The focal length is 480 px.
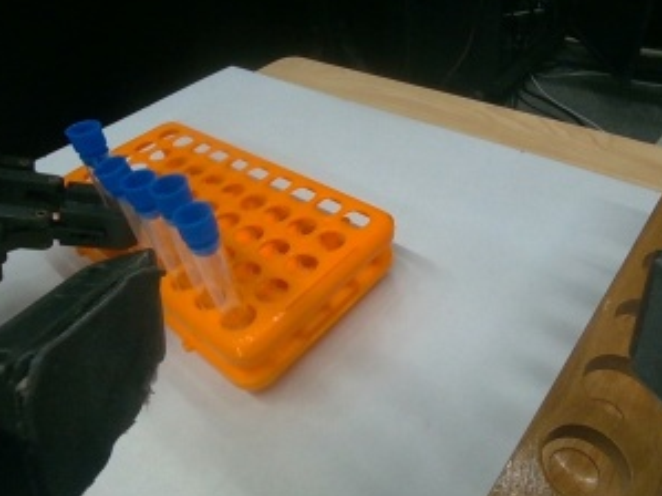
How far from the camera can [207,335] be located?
0.783 ft

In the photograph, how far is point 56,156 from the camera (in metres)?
0.50

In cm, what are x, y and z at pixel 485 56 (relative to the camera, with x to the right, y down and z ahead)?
(50.5, -62.3, 153.4)

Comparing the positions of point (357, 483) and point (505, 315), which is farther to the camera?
point (505, 315)

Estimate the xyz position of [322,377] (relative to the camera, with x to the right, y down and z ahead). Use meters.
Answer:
(-0.005, 0.070, 0.264)

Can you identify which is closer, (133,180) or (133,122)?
(133,180)

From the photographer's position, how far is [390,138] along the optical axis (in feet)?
1.43

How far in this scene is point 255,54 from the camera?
1484mm

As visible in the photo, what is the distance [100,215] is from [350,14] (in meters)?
1.48

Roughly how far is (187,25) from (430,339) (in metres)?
1.23

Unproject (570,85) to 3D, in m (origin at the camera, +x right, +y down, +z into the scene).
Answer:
(0.891, -0.606, 1.744)

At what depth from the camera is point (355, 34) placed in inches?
61.63

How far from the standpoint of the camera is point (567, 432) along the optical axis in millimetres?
142

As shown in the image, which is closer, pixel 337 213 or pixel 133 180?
pixel 133 180

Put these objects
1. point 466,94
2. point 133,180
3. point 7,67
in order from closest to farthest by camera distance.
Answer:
1. point 133,180
2. point 7,67
3. point 466,94

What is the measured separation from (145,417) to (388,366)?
133mm

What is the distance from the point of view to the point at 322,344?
0.918ft

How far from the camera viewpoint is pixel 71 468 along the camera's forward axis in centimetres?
6.5

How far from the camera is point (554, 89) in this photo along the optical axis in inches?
68.28

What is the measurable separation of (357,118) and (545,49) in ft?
5.57

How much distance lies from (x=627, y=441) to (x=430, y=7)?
5.001 feet

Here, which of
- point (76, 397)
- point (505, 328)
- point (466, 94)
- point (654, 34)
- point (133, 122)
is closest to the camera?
point (76, 397)

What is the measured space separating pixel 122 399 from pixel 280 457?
17.6 cm
